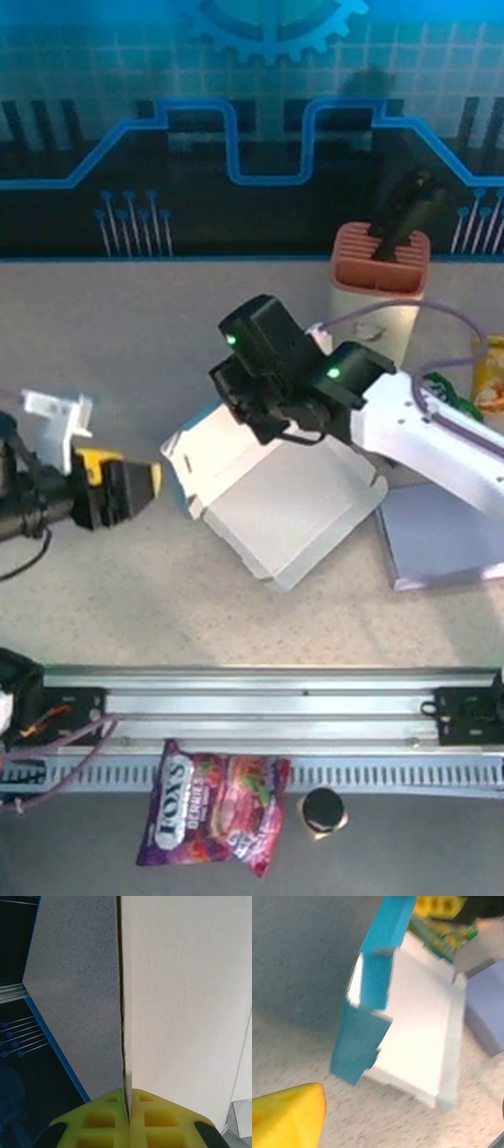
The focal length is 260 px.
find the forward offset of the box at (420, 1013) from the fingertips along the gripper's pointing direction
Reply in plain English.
Measured along the approach axis, the fingertips are short of the box at (420, 1013) by 11 in.
